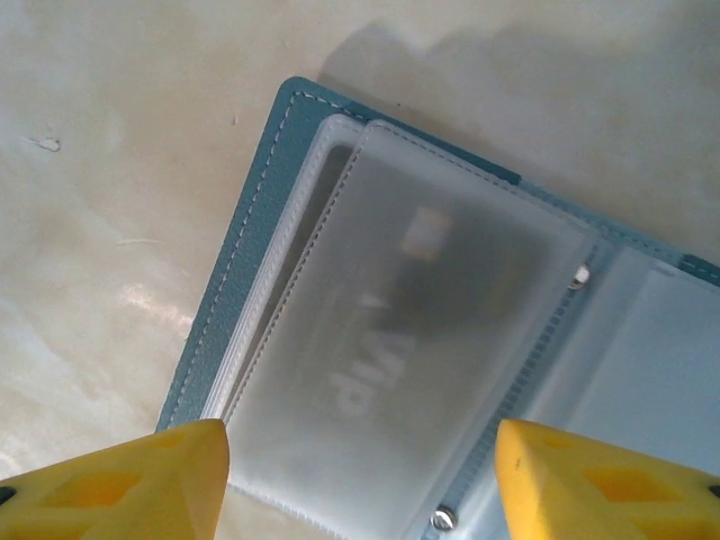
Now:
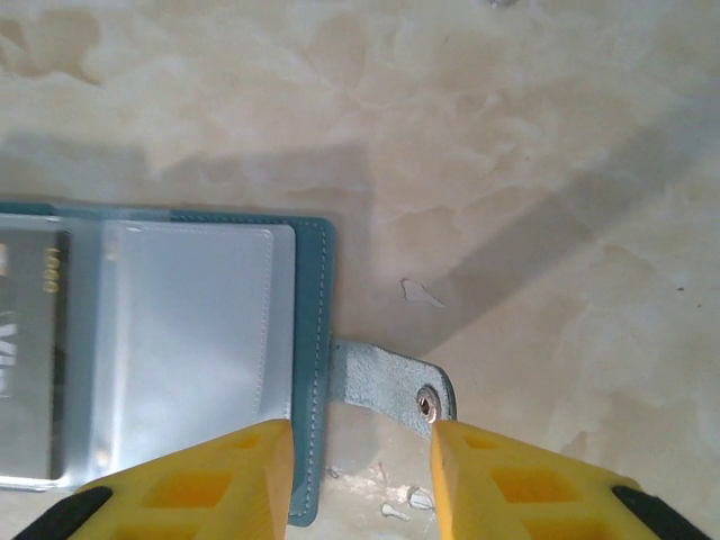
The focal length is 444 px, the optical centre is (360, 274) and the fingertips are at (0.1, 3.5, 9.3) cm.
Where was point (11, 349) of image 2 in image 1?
[398, 368]
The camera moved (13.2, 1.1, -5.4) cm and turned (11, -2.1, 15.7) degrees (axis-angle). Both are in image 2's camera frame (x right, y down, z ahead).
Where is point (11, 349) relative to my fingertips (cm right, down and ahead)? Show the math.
Match in image 1: (398, 368)
Lens distortion: small
With the camera's turn undone = (398, 368) rotated by (-11, 2.1, -15.7) degrees = (455, 444)
Disparity in x = 455 − 11 = 444 px
Pixels from centre = 455 − 360 = 95 px
Depth = (focal length × move right − pixels from centre × move ahead) ÷ disparity = (444 × 13.2 − 95 × (-5.4)) ÷ 444 = (5860.8 − (-513)) ÷ 444 = 6373.8 ÷ 444 = 14.4 cm
Right of the camera ≈ -11.5 cm
Down from the camera ≈ 2.5 cm
Offset = (right, down, depth) − fingertips = (-11.5, 2.5, 14.4) − (0.1, 3.5, 9.3) = (-11.6, -1.0, 5.1) cm
Would closing now pinch that exact spot? no
